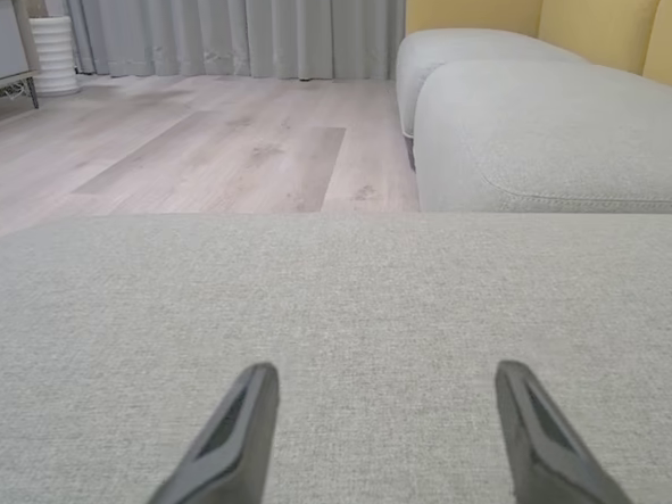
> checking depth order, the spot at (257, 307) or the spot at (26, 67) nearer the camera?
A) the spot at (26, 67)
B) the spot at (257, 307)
B) the spot at (257, 307)
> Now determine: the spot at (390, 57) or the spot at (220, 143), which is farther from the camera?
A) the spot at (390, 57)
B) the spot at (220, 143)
A) the spot at (390, 57)
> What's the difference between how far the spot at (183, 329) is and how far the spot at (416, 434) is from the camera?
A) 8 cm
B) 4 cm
A) 8 cm
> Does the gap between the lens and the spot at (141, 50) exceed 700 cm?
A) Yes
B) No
B) No
